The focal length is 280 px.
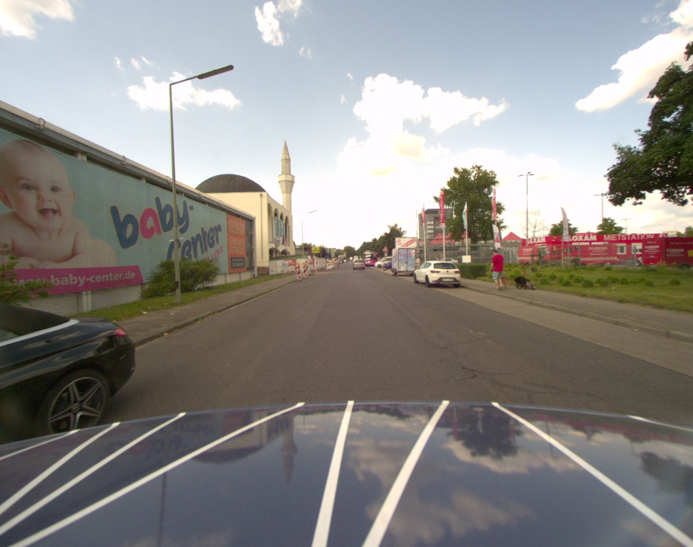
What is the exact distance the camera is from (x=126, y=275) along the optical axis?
1522cm

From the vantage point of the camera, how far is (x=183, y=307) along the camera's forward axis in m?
10.8

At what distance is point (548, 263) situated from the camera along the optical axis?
2843 centimetres

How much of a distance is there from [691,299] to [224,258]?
2928cm

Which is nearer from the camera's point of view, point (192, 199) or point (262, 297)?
point (262, 297)

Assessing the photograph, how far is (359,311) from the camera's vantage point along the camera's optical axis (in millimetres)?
9144

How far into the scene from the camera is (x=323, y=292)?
1444 cm

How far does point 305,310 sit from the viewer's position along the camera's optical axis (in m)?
9.49

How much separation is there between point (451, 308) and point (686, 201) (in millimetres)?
14418

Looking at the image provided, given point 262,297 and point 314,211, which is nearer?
point 262,297

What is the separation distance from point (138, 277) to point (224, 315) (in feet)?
32.8

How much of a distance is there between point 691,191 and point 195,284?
2563cm

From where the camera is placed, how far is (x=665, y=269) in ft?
56.6

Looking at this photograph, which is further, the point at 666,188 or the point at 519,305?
the point at 666,188

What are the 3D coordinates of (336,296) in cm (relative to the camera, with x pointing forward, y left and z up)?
(1268, 43, -101)

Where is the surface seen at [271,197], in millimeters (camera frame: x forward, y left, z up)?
(43791, 11768, 11977)

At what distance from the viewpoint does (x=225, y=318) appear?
9205 millimetres

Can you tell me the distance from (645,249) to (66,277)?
33.5 meters

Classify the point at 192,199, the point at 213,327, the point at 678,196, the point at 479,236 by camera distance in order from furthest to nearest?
the point at 479,236 → the point at 192,199 → the point at 678,196 → the point at 213,327

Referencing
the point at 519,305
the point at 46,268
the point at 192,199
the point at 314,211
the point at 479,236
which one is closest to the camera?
the point at 519,305

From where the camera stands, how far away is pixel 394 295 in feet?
40.9

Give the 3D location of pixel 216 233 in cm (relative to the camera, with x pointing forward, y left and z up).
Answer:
(2543, 1174, 360)

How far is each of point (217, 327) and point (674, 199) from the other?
69.2ft
